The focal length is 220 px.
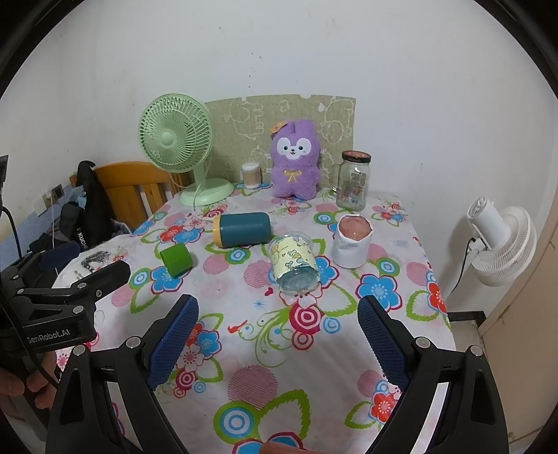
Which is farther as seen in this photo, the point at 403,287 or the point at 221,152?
the point at 221,152

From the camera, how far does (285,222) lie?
490 millimetres

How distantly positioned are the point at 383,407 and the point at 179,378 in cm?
25.2

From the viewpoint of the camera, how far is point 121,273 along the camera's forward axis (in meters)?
0.13

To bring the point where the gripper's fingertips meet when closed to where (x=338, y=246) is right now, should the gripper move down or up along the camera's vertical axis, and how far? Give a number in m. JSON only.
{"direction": "up", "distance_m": 0.025}

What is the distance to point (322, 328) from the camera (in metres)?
0.27

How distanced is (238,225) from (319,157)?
360 millimetres

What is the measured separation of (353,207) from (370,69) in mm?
403

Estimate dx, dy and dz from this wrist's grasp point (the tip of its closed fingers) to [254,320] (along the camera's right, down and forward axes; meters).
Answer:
(-0.034, 0.079, 0.158)

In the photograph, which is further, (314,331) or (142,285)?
(142,285)

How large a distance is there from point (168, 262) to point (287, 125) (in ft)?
1.52

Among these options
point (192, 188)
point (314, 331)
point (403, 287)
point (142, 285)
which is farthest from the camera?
point (192, 188)

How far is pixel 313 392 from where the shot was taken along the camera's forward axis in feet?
0.65

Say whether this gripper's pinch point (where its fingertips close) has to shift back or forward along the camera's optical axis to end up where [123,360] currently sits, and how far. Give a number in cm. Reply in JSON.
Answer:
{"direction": "back", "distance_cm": 7.3}

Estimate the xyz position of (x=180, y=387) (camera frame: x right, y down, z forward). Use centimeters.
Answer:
(-12.1, 18.5, 20.0)

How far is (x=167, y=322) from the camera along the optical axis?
0.277 feet

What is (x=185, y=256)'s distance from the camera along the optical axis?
0.35 metres

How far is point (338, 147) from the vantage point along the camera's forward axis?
575mm

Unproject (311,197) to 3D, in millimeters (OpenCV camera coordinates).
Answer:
(92, -114, 576)

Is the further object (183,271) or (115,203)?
(115,203)

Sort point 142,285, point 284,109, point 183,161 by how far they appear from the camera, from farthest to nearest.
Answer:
point 284,109 → point 183,161 → point 142,285

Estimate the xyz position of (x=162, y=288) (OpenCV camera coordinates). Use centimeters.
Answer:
(-20.5, 8.9, 33.6)

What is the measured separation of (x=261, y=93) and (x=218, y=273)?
51.2cm

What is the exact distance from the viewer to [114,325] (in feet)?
0.87

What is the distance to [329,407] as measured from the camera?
182mm

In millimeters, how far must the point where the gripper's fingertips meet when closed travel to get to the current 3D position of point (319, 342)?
169

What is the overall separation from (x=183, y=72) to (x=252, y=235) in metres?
0.61
